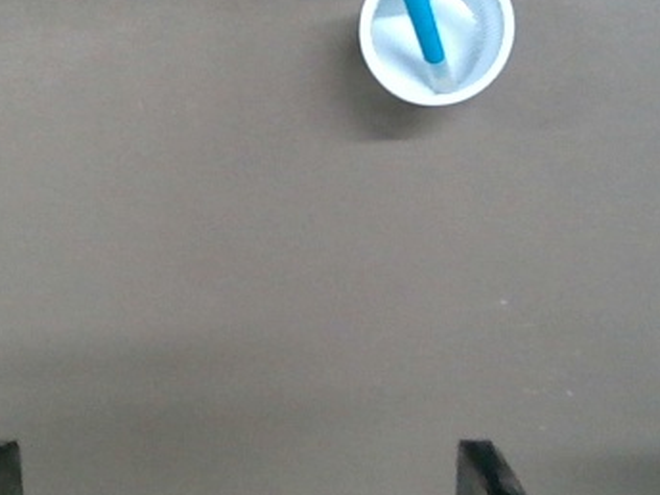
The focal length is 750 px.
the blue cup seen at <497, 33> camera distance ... 0.451 m
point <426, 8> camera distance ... 0.451 m
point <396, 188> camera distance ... 0.556 m
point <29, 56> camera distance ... 0.540 m
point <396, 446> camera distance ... 0.590 m
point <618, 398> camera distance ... 0.581 m
